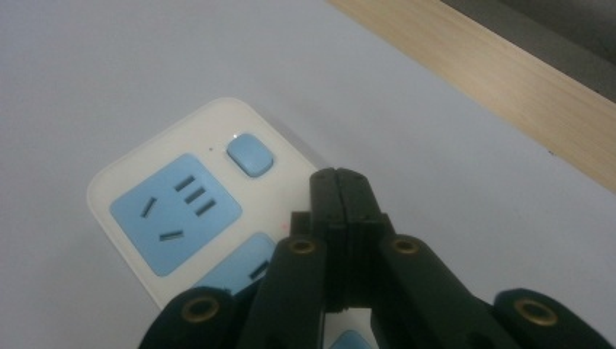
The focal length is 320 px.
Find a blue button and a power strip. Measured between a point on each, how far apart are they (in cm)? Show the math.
Blue button: pixel (249, 151), depth ≈ 12.3 cm
Power strip: pixel (193, 201), depth ≈ 11.3 cm
Offset across the image ≈ 2.6 cm
Depth offset = 12.3 - 11.3 = 1.0 cm
Distance = √(offset across the image² + depth offset²) = √(2.6² + 1.0²) = 2.8 cm
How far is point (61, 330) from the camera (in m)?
0.118
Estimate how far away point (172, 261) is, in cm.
10.3
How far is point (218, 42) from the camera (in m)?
0.188
